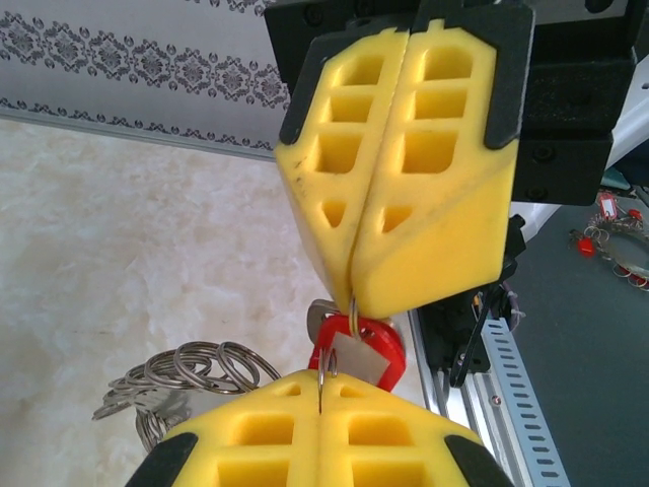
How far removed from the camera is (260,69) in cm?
60.0

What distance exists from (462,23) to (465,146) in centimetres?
3.5

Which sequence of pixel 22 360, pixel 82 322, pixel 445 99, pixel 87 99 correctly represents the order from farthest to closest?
1. pixel 87 99
2. pixel 82 322
3. pixel 22 360
4. pixel 445 99

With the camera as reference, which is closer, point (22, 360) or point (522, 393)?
point (22, 360)

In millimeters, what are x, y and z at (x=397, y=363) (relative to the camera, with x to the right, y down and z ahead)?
(18, 26, 89)

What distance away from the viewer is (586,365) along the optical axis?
47.6cm

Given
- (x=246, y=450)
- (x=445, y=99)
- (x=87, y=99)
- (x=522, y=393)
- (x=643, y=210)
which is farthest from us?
(x=643, y=210)

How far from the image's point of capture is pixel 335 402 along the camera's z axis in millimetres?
75

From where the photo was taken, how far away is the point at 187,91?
623mm

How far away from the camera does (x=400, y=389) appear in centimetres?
40.4

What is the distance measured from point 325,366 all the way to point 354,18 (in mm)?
98

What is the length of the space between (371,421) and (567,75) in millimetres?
105

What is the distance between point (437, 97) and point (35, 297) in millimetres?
436

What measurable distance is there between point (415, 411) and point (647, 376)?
579mm

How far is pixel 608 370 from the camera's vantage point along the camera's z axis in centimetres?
47.8

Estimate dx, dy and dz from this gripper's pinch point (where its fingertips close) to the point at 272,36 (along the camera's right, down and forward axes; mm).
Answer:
(-16, -102, 35)

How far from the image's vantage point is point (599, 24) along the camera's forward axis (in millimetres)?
104

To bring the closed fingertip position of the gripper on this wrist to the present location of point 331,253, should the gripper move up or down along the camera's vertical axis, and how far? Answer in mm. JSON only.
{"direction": "up", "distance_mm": 33}

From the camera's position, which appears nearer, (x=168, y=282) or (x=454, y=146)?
(x=454, y=146)

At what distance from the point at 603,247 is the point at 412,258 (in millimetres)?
708

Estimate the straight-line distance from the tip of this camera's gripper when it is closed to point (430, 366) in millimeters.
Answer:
370

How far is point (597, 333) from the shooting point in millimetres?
514

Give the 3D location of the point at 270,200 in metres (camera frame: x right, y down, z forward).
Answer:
(-0.066, -0.064, 0.553)

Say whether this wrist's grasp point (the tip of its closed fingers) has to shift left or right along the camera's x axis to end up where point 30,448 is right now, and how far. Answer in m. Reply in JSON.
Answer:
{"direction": "left", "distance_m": 0.223}

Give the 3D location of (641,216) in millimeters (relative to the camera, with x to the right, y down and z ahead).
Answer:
(592, -55, 721)

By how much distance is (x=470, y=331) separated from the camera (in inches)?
17.63

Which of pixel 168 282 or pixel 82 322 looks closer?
pixel 82 322
